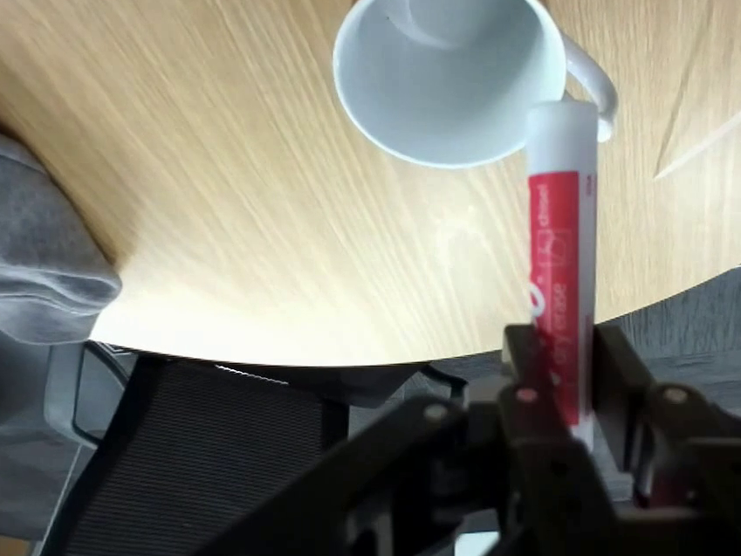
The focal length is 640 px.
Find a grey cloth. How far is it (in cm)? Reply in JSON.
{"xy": [4, 209], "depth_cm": 38.0}
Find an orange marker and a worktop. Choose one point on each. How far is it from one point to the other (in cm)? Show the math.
Orange marker: at (563, 252), depth ~ 15.2 cm
Worktop: at (275, 226), depth ~ 44.0 cm
Offset in the image plane ~ 15.0 cm
Depth offset = 44.0 - 15.2 = 28.8 cm
Total distance = sqrt(offset in the image plane**2 + depth offset**2) = sqrt(15.0**2 + 28.8**2) = 32.5 cm
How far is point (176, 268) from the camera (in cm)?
47.7
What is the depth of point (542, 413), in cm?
12.2
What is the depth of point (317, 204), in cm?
42.4
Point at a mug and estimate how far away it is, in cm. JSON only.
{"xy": [449, 73], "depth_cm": 32.0}
